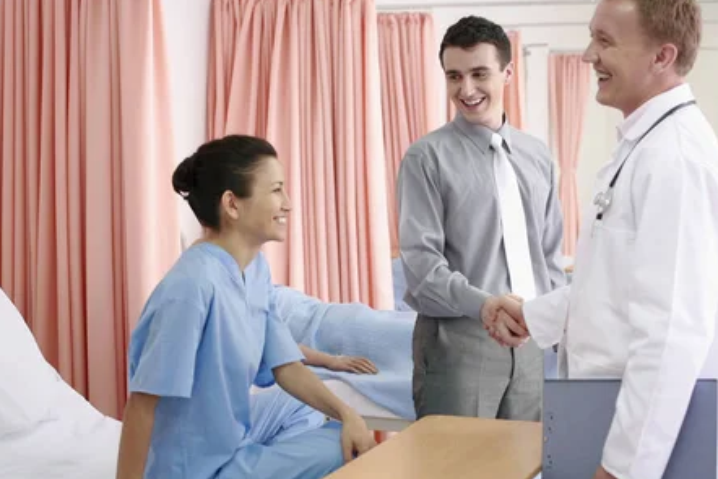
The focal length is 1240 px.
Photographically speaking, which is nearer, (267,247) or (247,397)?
(247,397)

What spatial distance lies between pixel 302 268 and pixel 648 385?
12.2 ft

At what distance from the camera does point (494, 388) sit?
10.6ft

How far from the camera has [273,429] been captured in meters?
3.36

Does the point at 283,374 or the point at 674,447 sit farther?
the point at 283,374

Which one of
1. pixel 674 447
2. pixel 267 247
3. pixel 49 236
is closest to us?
pixel 674 447

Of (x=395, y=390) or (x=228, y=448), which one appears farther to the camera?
(x=395, y=390)

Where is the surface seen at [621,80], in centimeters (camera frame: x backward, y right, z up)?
(-233, 49, 30)

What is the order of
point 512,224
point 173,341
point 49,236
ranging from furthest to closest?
point 49,236 → point 512,224 → point 173,341

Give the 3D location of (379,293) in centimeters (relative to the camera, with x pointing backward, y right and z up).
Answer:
(-583, 10, -25)

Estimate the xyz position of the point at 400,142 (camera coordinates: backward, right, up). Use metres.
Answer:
(-7.16, 0.24, 0.56)

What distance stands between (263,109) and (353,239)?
2.52 ft

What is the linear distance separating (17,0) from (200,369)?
200 cm

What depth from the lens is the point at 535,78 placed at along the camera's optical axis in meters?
12.5

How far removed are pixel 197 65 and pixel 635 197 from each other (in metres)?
4.07

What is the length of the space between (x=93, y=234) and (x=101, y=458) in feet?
3.30

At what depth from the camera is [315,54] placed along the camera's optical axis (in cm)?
574

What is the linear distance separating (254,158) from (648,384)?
3.91 feet

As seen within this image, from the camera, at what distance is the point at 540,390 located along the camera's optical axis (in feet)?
11.1

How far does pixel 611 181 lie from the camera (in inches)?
92.2

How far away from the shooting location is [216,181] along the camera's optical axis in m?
2.93

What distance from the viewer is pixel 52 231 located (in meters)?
4.29

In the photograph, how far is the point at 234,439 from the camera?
9.60 ft
